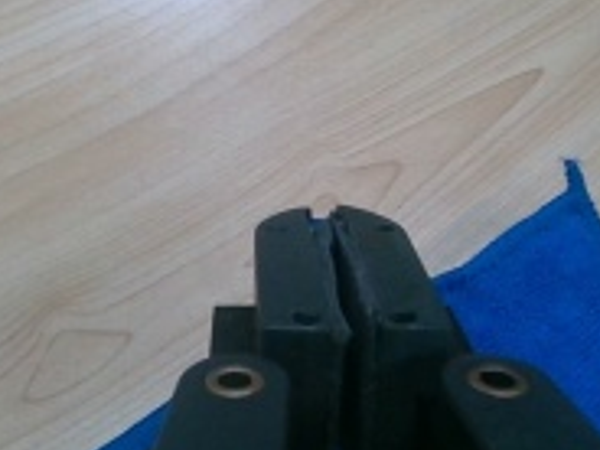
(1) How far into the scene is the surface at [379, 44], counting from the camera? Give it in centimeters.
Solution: 25.5 centimeters
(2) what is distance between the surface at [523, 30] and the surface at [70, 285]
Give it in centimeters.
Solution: 18.7 centimeters
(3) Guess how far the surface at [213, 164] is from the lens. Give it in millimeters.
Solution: 218 millimeters
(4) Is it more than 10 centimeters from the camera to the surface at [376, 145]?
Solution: yes
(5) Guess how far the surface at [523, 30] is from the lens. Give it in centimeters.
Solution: 26.8 centimeters
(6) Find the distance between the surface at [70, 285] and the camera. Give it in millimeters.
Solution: 191 millimeters
